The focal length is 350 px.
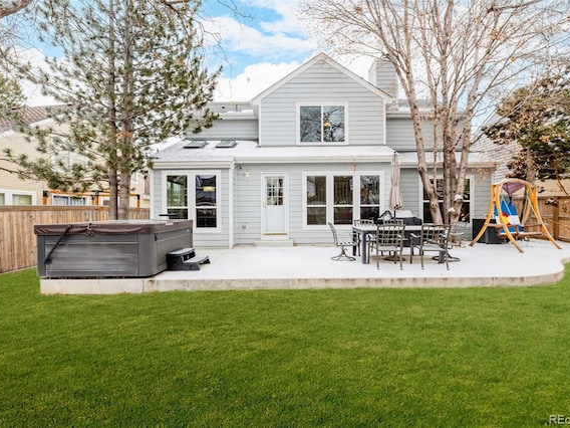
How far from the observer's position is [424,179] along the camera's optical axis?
10622 millimetres

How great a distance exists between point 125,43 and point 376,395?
822 centimetres

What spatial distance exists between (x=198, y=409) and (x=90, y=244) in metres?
4.42

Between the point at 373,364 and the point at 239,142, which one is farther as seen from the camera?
the point at 239,142

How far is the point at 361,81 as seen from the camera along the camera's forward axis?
1201 centimetres

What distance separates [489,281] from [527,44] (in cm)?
763

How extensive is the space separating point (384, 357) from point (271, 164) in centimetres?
849

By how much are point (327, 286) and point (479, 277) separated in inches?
102

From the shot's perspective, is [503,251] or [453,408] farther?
[503,251]

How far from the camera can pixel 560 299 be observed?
502cm

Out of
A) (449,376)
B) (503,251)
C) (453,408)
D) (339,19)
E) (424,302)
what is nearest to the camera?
(453,408)

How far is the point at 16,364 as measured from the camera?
328 cm

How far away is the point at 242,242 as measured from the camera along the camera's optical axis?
11293 millimetres

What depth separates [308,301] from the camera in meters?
5.16

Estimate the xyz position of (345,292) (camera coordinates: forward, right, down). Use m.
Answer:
(5.63, 0.98, 1.26)

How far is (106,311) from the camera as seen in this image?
4.87 meters

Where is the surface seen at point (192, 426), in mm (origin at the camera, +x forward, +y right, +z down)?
(2341, -610, 1400)

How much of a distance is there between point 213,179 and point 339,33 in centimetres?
622

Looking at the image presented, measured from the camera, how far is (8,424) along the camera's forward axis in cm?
241

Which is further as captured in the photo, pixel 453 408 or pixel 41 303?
pixel 41 303

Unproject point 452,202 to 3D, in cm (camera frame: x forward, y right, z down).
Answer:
(1077, 517, -36)

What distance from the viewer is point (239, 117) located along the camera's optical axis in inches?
525

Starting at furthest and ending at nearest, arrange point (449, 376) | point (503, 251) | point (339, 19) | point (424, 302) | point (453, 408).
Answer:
1. point (339, 19)
2. point (503, 251)
3. point (424, 302)
4. point (449, 376)
5. point (453, 408)
